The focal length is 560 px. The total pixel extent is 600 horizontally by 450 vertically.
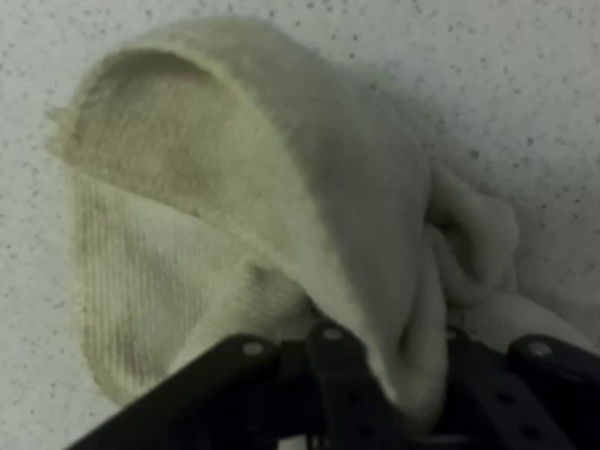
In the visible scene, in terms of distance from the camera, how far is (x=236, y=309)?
15.5 cm

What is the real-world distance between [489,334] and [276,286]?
0.056 m

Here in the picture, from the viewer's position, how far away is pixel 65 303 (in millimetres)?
177

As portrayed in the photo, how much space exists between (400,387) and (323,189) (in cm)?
4.4

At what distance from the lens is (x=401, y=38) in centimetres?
16.0

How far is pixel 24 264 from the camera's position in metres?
0.173

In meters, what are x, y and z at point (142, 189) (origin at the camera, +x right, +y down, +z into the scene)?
(-0.044, -0.010, 0.153)

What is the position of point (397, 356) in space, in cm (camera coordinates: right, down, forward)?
(2.1, 2.8, 12.3)

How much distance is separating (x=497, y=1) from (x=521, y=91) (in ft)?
0.084

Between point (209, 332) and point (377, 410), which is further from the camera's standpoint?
point (209, 332)

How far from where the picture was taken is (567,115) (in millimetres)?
170

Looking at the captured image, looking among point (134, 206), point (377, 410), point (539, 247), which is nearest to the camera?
point (377, 410)

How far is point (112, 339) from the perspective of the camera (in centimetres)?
17.0

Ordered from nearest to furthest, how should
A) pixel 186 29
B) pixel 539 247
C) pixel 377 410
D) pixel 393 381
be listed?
1. pixel 377 410
2. pixel 393 381
3. pixel 186 29
4. pixel 539 247

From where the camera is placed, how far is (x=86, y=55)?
0.509 feet

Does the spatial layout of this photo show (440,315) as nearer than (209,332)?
Yes

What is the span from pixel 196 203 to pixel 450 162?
7.7 centimetres

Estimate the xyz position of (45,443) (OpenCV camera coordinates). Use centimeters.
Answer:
(-9.2, 7.9, 19.4)

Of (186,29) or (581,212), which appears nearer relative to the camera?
(186,29)

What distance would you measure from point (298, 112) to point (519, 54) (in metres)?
0.076

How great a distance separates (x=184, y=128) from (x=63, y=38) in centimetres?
4.5

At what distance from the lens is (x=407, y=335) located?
133mm

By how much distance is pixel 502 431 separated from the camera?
0.091m
